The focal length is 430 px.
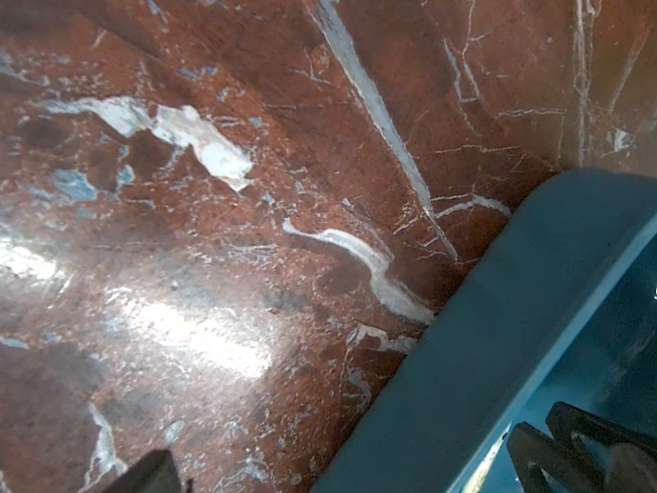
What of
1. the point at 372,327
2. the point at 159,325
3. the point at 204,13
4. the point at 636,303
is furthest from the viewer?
the point at 636,303

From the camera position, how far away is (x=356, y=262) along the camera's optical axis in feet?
0.553

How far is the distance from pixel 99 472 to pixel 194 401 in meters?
0.038

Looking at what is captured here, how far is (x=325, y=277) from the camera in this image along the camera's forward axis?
0.549 ft

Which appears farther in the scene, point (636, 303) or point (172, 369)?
point (636, 303)

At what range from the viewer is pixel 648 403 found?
0.725 ft

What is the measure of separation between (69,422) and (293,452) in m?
0.082

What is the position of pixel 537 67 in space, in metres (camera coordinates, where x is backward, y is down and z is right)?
(-0.160, -0.067, 0.084)

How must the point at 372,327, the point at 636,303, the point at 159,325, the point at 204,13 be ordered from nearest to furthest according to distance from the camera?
1. the point at 204,13
2. the point at 159,325
3. the point at 372,327
4. the point at 636,303

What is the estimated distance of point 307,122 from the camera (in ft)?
0.475

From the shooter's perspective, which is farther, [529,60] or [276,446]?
[276,446]

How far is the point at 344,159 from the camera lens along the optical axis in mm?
153

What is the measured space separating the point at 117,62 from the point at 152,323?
0.077 meters

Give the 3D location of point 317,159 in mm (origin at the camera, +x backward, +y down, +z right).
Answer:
(-150, -28, -3)

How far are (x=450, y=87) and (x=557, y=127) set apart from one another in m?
0.057

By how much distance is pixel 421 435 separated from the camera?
150 millimetres

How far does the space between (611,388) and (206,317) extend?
0.743 feet

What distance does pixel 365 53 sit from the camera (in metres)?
0.142

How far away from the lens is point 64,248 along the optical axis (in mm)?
140

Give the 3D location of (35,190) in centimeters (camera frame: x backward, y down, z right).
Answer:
(-13.2, -1.5, -7.9)

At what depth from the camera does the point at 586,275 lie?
125 mm

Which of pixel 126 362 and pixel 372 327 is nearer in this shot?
pixel 126 362
